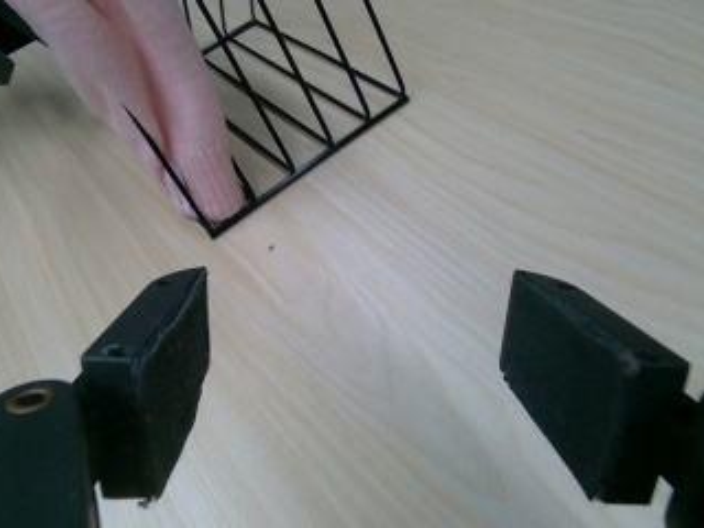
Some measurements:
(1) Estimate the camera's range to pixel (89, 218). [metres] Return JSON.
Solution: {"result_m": 0.30}
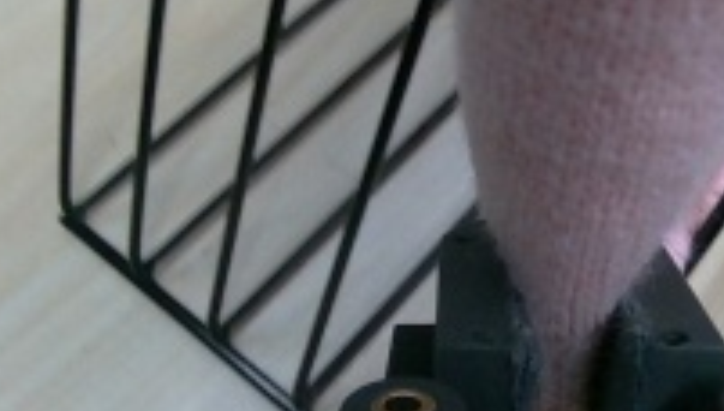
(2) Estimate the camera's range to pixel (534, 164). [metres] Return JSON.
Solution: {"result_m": 0.07}
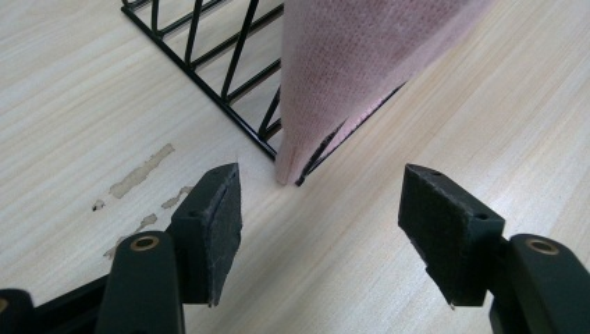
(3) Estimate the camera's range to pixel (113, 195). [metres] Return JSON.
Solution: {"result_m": 0.16}
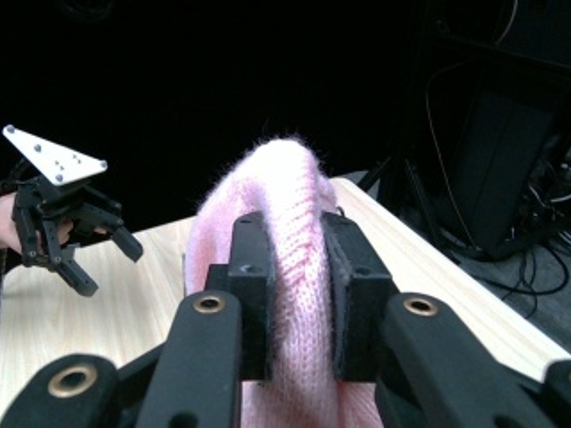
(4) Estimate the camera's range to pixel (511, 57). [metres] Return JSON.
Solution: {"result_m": 1.16}
